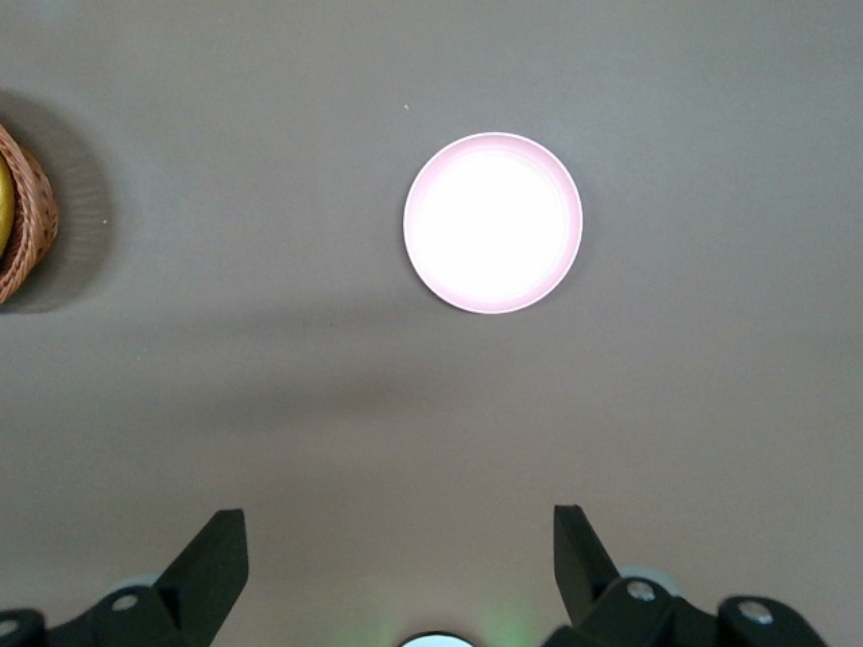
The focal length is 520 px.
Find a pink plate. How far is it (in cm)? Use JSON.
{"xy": [492, 209], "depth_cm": 59.0}
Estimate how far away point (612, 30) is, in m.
0.558
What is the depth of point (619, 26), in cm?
55.7
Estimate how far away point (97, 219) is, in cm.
60.6
